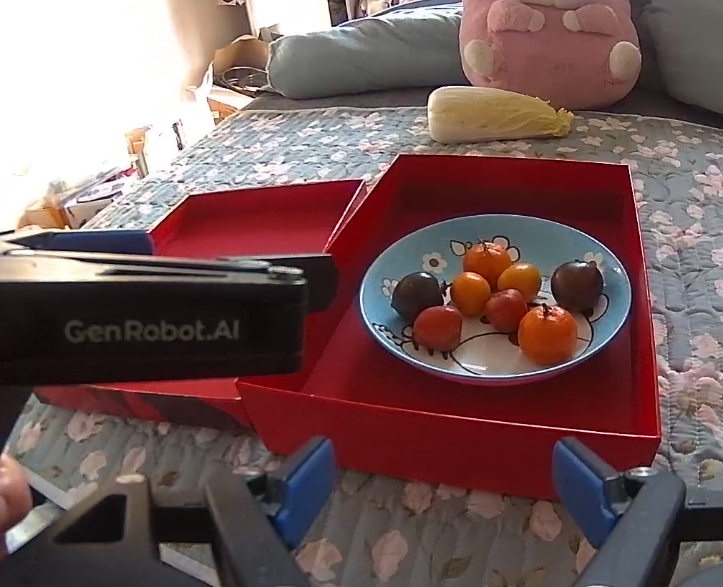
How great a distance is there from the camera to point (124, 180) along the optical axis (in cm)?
146.1

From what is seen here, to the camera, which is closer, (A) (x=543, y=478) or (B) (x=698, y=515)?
(B) (x=698, y=515)

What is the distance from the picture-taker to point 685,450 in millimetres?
272

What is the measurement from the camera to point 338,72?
39.61 inches

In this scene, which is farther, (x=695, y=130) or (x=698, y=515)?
(x=695, y=130)

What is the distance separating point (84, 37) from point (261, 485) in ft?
6.75

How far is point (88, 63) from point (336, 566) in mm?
1972

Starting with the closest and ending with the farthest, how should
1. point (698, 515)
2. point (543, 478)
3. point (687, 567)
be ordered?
1. point (698, 515)
2. point (687, 567)
3. point (543, 478)

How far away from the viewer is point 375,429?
27.9 cm

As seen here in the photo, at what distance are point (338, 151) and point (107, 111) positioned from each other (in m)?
1.44

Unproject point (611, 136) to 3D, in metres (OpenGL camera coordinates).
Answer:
(0.340, 0.224, -0.659)

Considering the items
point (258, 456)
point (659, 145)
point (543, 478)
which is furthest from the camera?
point (659, 145)

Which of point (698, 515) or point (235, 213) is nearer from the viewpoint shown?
point (698, 515)

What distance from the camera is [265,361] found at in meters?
0.12

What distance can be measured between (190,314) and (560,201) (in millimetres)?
460

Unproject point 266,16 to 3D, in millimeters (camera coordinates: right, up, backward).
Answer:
(-531, 1419, -2447)

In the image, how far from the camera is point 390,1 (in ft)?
7.35

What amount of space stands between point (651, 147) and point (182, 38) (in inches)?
83.82

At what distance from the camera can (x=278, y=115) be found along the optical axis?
1.00 metres

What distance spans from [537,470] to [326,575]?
0.420 feet

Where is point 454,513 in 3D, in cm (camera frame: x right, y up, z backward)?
(5.0, -12.4, -27.9)

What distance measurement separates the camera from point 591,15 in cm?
71.0

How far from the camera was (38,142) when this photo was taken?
4.874 ft
